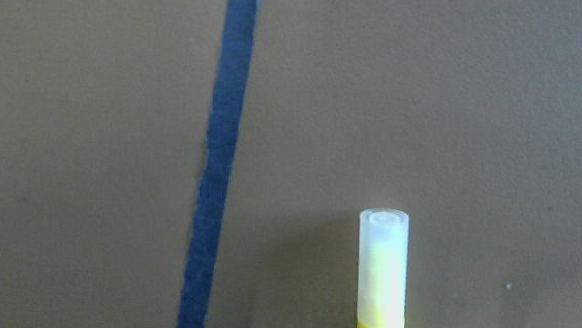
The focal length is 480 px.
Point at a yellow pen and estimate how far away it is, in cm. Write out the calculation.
Position in the image: (385, 228)
Edge pixels: (357, 293), (405, 295)
Size in the image = √((405 − 357)² + (295 − 293)²) = 48 px
Real size ≈ 1.5 cm
Depth = focal length × real size ÷ size in the image = 480 × 1.5 ÷ 48 = 15.0 cm
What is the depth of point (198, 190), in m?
0.159
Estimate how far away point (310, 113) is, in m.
0.153
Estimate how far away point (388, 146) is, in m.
0.154
